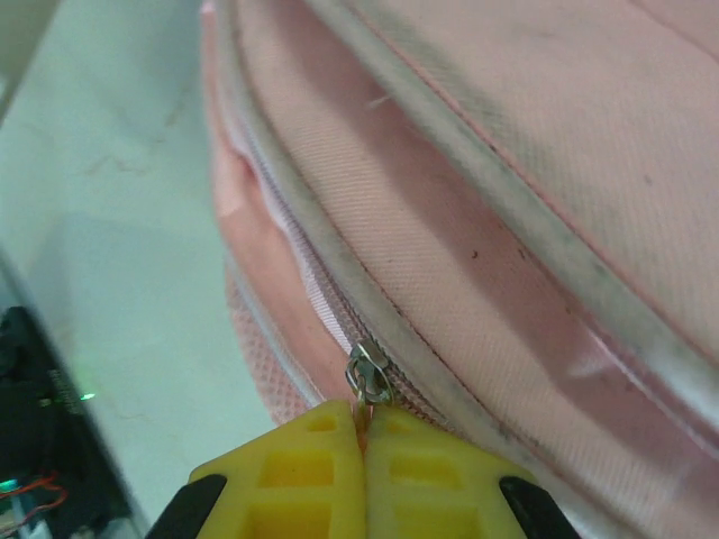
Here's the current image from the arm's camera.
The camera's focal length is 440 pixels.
The distance from the camera to the spot at <67, 449> is 31 centimetres.
A straight line from the spot at <70, 92> to the spot at <67, 449> would be 28 centimetres long.
The depth of the spot at <246, 378> is 25 centimetres.
Seen from the camera, the spot at <79, 144> lies at a depth of 35 centimetres.
The spot at <52, 290> has a depth from the camera of 35 centimetres.
Comparing the spot at <169, 320> with the spot at <70, 92>, the nearer to the camera is the spot at <169, 320>.
